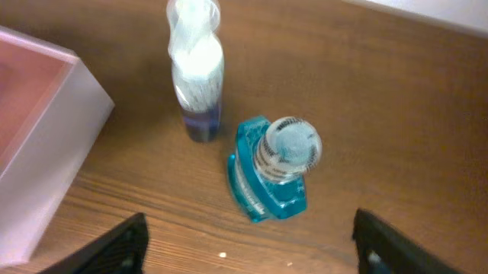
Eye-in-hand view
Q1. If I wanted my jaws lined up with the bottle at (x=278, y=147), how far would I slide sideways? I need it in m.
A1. 0.019m right.

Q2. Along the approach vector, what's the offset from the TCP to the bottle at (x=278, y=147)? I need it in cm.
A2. Approximately 4.3cm.

